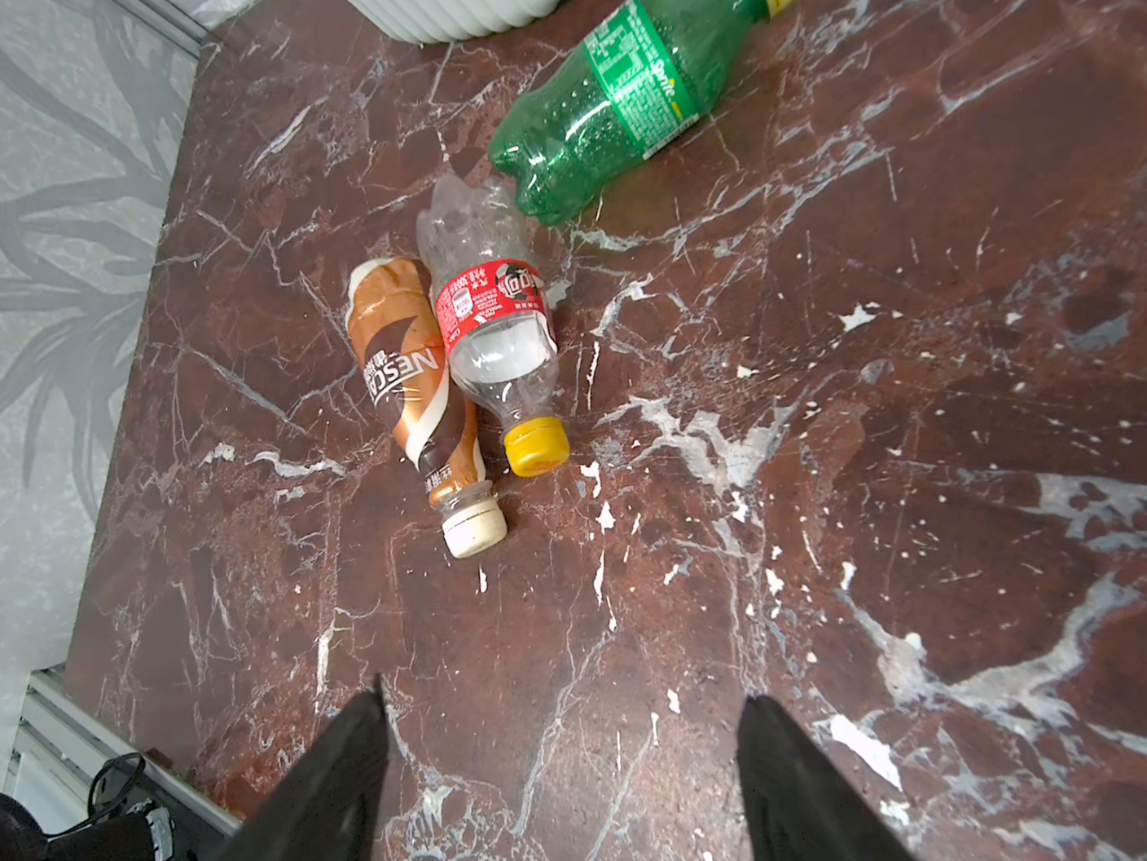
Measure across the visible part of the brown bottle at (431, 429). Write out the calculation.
Physical span ≈ 16.4 cm
Edge pixels: (371, 260), (475, 552)
Apparent span = √((475 − 371)² + (552 − 260)²) = 310 px
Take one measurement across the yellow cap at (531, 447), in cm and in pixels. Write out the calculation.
Physical span ≈ 2.9 cm
Edge pixels: (508, 455), (566, 436)
Apparent span = √((566 − 508)² + (455 − 436)²) = 61 px
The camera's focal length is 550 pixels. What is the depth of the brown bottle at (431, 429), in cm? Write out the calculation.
Distance from the camera = focal length × physical span ÷ apparent span = 550 × 16.4 ÷ 310 = 29.1 cm
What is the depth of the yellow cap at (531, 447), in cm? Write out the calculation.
Distance from the camera = focal length × physical span ÷ apparent span = 550 × 2.9 ÷ 61 = 26.1 cm
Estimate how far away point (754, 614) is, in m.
0.235
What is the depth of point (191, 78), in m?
0.722
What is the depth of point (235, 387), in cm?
48.5
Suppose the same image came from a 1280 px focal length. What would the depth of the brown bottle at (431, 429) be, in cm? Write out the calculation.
Distance from the camera = focal length × physical span ÷ apparent span = 1280 × 16.4 ÷ 310 = 67.7 cm
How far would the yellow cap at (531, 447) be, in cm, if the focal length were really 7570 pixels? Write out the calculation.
Distance from the camera = focal length × physical span ÷ apparent span = 7570 × 2.9 ÷ 61 = 359.9 cm
